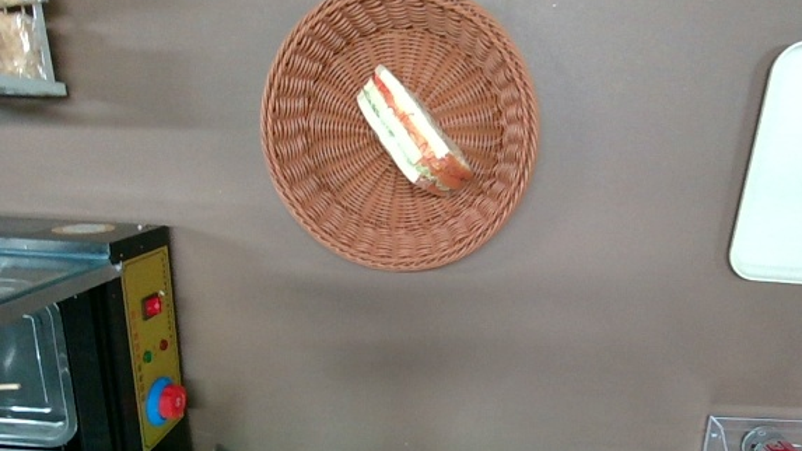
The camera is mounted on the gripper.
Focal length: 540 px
Which has the narrower real-world width, the sandwich or the round reddish-brown wicker basket at <324, 189>? The sandwich.
In this photo, with respect to the red button, does the sandwich appear left or right? Right.
Horizontal direction for moving the round reddish-brown wicker basket at <324, 189> to the red button? (left/right) Left.
Down or up in the picture: which way must the red button go to end up at the round reddish-brown wicker basket at <324, 189>? Up.
